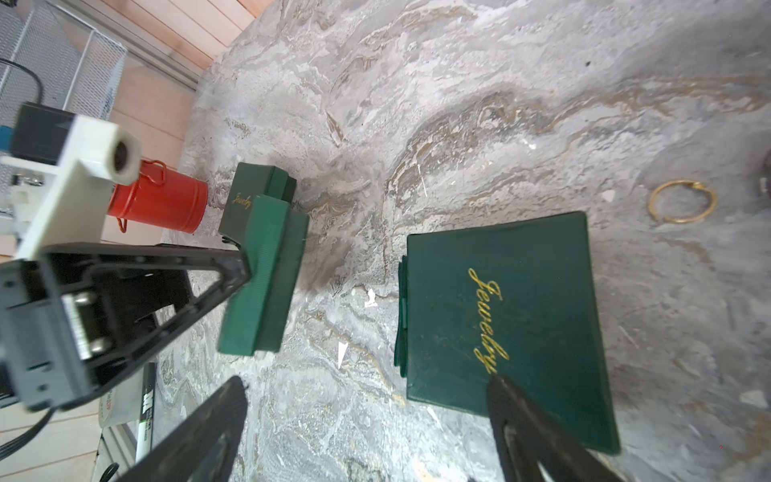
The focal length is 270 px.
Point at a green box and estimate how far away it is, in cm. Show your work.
Pixel: (499, 307)
Opposite edges: (394, 360), (600, 331)
Size in pixels = √((600 - 394)² + (360 - 331)²) = 208 px
Physical size ≈ 9.7 cm
Distance = focal length × physical size / size in pixels = 270 × 9.7 / 208 = 12.6 cm
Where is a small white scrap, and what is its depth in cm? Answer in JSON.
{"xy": [341, 345], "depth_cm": 22.3}
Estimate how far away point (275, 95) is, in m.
0.39
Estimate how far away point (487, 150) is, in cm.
18.3
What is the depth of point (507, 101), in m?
0.18
